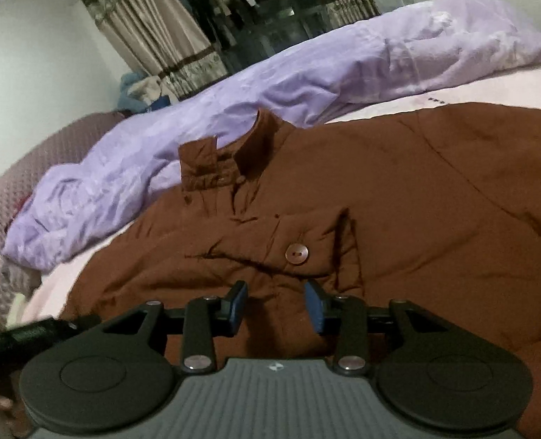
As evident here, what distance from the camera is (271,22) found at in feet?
8.23

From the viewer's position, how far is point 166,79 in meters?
1.96

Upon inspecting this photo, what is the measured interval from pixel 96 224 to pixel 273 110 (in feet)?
1.41

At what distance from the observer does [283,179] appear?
0.26 metres

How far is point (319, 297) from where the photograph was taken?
0.337 ft

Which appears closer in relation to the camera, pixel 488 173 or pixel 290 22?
pixel 488 173

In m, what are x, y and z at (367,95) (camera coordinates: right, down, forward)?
(0.147, -0.190, 0.346)

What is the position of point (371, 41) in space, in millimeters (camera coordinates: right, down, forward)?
(204, -365, 411)

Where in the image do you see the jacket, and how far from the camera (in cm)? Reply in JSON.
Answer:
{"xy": [432, 199], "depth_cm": 15.0}

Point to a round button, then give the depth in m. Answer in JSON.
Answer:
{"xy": [297, 253], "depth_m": 0.169}

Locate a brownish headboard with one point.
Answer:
[35, 158]

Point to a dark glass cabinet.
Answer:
[267,21]

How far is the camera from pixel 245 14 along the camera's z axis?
7.788 feet

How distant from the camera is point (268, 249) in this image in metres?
0.18

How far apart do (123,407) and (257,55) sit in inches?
135.99

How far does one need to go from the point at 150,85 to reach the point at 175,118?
6.159 ft

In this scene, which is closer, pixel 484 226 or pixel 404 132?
pixel 484 226

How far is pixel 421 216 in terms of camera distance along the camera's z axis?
0.15 meters

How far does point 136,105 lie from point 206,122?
2128mm

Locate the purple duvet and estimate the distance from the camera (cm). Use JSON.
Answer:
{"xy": [309, 77], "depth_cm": 37.1}

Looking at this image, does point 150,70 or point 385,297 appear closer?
point 385,297

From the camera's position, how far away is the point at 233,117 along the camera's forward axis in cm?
43.0
